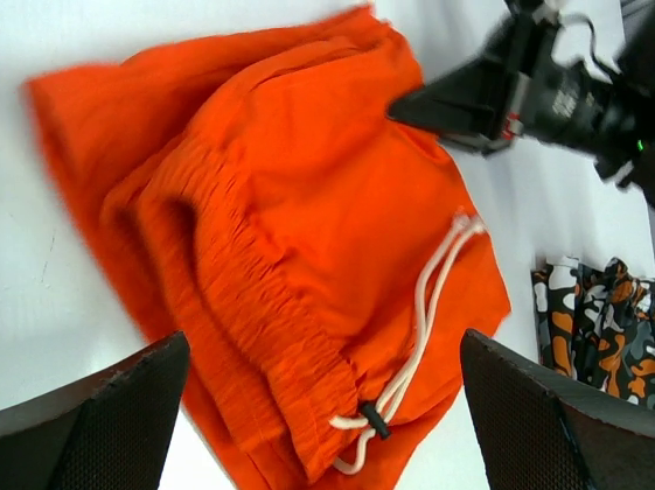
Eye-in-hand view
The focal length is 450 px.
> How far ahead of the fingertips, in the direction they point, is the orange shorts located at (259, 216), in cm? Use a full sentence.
To be level with the orange shorts located at (259, 216), the gripper must still advance 10.3 cm.
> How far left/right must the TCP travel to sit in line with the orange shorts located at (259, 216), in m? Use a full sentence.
Centering the tool tip on the orange shorts located at (259, 216) calls for a sideways translation of 0.033 m left.
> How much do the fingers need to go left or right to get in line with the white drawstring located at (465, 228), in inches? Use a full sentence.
I need to move sideways to line up with the white drawstring located at (465, 228), and the move is 4.2 in right.
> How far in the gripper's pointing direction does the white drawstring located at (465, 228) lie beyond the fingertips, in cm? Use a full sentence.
Depth-wise, along the approach, the white drawstring located at (465, 228) lies in front of the fingers by 16.1 cm.
